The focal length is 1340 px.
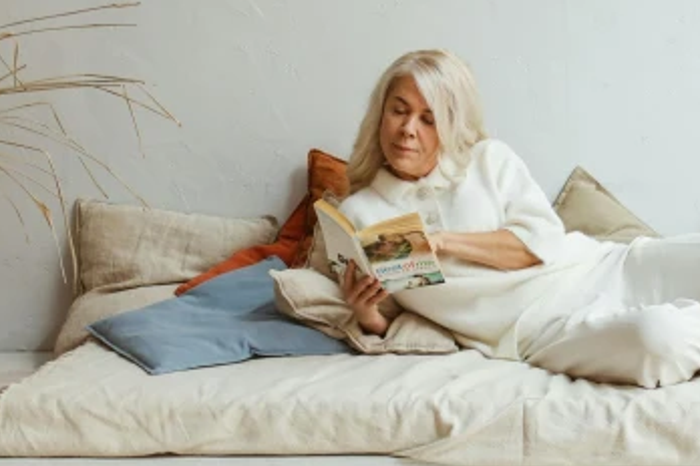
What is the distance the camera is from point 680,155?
3713 mm

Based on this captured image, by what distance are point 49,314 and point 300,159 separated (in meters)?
0.84

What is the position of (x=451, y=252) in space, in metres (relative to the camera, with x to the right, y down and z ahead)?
(0.24, 0.04, 3.14)

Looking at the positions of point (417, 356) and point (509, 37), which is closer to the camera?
point (417, 356)

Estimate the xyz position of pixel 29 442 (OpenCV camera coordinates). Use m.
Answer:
(-0.64, 0.42, 2.78)

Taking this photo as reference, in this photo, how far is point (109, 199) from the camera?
383 centimetres

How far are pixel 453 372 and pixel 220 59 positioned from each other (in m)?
1.29

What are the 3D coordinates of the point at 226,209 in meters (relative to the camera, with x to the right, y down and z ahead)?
(-0.35, -0.07, 3.82)

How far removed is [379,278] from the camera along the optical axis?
116 inches

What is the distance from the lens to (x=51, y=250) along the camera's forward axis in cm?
386

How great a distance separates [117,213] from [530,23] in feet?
4.09

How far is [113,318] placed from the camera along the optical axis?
3.26 metres

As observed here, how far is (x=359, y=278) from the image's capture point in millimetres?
3101

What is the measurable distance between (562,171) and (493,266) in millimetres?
668

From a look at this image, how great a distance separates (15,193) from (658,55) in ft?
6.04

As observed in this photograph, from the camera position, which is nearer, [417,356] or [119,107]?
[417,356]

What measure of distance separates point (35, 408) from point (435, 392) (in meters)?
0.81

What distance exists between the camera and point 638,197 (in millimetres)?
3735

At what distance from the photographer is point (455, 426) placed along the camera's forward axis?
2682 mm

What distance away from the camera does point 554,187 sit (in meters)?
3.75

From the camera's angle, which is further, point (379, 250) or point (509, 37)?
point (509, 37)
